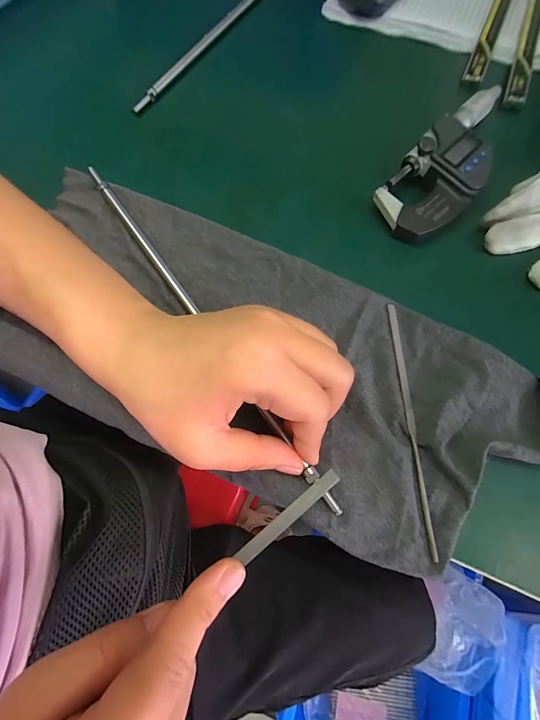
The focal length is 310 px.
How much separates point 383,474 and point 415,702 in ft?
2.49

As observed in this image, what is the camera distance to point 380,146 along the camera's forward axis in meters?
0.46

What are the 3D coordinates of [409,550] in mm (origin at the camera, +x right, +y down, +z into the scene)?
(69, 94, 155)

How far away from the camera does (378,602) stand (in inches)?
13.22

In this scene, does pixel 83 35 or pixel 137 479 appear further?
pixel 83 35

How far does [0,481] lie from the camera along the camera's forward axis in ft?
0.80

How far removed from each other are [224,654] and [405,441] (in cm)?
29.2

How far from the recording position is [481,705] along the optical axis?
0.53 m

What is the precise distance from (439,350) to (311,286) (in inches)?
3.41

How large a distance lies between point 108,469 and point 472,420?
282 millimetres

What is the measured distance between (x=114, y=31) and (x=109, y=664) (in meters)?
0.65

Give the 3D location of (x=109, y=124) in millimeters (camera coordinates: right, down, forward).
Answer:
(-237, -348, 465)

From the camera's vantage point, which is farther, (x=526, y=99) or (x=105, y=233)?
(x=526, y=99)

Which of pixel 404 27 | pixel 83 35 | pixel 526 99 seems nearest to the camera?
pixel 526 99

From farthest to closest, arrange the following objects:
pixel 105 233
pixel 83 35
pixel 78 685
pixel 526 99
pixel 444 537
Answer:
pixel 83 35 → pixel 526 99 → pixel 105 233 → pixel 444 537 → pixel 78 685

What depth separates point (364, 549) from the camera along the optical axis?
16.0 centimetres

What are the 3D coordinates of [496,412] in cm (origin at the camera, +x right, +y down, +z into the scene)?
(12.5, 2.9, 17.4)

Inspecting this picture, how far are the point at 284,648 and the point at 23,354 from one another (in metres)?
0.35

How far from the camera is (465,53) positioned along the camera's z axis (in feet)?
0.94

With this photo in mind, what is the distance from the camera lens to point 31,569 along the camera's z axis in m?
0.23

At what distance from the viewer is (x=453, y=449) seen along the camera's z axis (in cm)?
16.8

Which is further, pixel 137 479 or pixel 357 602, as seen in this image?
pixel 357 602

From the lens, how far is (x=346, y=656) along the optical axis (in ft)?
1.03
